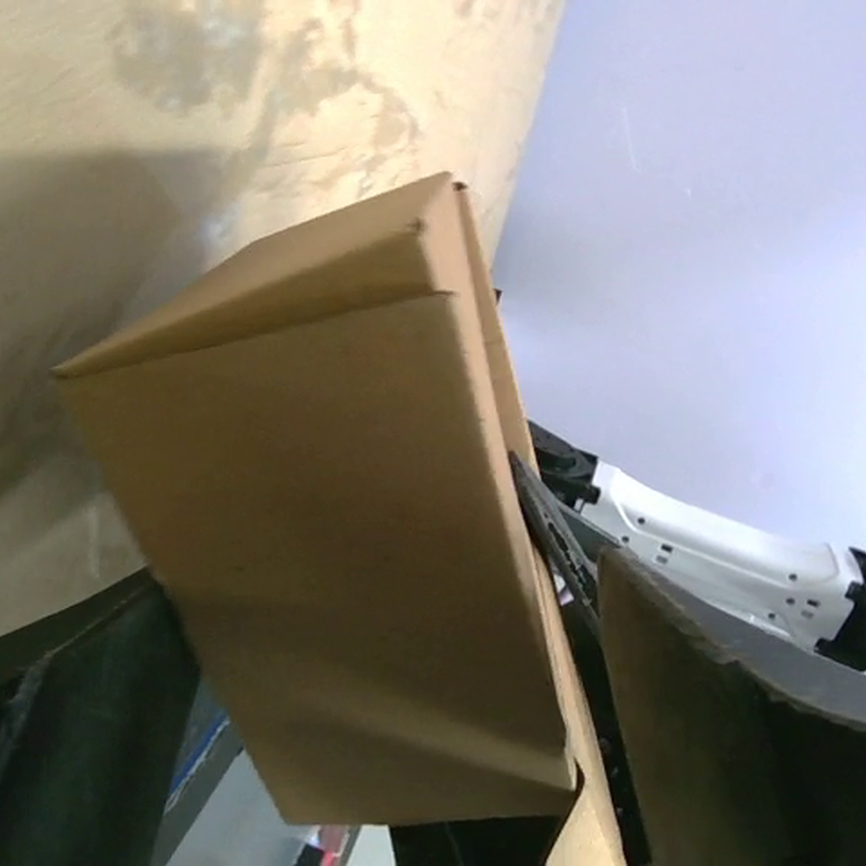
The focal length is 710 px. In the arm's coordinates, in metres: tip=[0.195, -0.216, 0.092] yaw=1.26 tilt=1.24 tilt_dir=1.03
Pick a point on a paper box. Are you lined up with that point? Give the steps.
Paper box: pixel (343, 543)
Spot straight below the gripper: (50, 432)
Offset right in the image ≈ -0.015 m (measured parallel to the ground, though from here the point appears right of the landing spot)
Offset up in the image ≈ 0.039 m (measured parallel to the ground, though from here the point appears below the landing spot)
Image right, in the arm's axes = (cos(yaw), sin(yaw)) = (cos(1.26), sin(1.26)) = (0.306, 0.952)
Image up, in the arm's axes = (-sin(yaw), cos(yaw)) = (-0.952, 0.306)
Move = offset right * image right + offset up * image up = -0.015 * (0.306, 0.952) + 0.039 * (-0.952, 0.306) = (-0.042, -0.002) m
Goal = tip + move = (0.195, -0.216) + (-0.042, -0.002) = (0.153, -0.218) m
Distance to move = sqrt((-0.042)^2 + (-0.002)^2) = 0.042 m
Lined up (within 0.02 m)? 0.042 >= 0.02, so no
